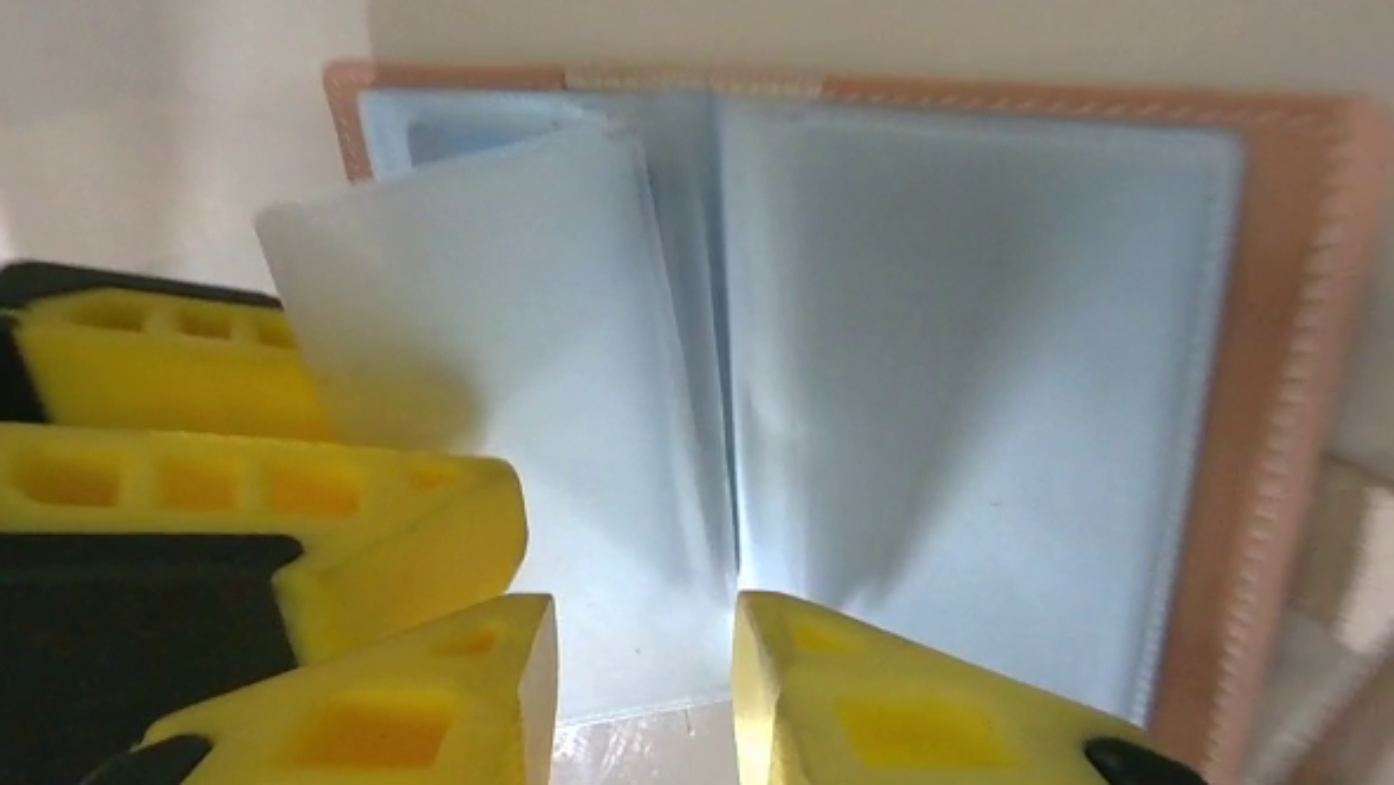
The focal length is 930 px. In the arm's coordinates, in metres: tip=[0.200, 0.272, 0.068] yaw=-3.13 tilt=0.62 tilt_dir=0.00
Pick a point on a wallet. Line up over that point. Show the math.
Wallet: pixel (960, 365)
Going straight down, the gripper lands at: (842, 432)
Offset right in the image ~ 0.013 m
Offset up in the image ~ 0.015 m
Image right, in the arm's axes = (cos(yaw), sin(yaw)) = (cos(-3.13), sin(-3.13)) = (-1.000, -0.012)
Image up, in the arm's axes = (-sin(yaw), cos(yaw)) = (0.012, -1.000)
Move = offset right * image right + offset up * image up = 0.013 * (-1.000, -0.012) + 0.015 * (0.012, -1.000) = (-0.013, -0.015) m
Target = tip + move = (0.200, 0.272) + (-0.013, -0.015) = (0.187, 0.257) m
Distance to move = sqrt((-0.013)**2 + (-0.015)**2) = 0.01985 m
Already lined up (within 0.02 m)? 0.01985 < 0.02, so yes
